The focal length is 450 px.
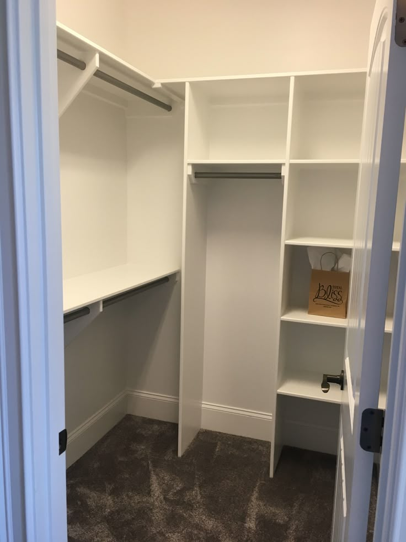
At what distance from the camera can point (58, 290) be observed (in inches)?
39.1

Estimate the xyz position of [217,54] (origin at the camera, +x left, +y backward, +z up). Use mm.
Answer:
(-83, -2652, 1271)

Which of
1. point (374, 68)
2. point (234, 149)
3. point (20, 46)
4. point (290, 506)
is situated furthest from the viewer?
point (234, 149)

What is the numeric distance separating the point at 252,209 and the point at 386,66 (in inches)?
75.4

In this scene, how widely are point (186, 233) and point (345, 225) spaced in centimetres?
91

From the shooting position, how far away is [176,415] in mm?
3066

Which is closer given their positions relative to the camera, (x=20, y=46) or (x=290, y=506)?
(x=20, y=46)

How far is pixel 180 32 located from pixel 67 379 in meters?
2.12

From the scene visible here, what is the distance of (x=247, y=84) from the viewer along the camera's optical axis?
7.72 feet

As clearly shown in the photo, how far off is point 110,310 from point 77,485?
102 centimetres

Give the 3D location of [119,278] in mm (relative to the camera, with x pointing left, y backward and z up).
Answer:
(457, -2477, -43)

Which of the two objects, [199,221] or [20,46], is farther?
[199,221]

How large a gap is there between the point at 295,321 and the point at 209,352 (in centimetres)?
79

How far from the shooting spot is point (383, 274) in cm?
81

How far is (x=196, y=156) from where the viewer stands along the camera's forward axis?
2543mm

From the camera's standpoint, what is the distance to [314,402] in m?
2.76

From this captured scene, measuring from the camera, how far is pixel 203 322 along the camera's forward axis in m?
2.94

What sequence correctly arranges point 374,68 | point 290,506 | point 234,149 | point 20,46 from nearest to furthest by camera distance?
point 20,46 < point 374,68 < point 290,506 < point 234,149

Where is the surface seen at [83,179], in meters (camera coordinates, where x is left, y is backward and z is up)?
(0.66, -2.48, 0.50)

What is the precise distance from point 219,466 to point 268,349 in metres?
0.75

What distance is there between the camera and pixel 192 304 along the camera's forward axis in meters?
2.70

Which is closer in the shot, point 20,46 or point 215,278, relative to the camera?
point 20,46

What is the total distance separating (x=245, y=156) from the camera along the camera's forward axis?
2703 mm
